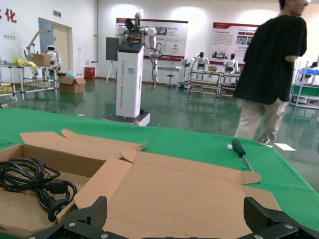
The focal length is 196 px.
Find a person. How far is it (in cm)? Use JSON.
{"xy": [269, 75], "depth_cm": 149.5}
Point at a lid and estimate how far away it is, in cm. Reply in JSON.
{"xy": [184, 194], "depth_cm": 38.5}
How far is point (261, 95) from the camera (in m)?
1.550
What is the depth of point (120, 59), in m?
2.425
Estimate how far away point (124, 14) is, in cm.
644.5
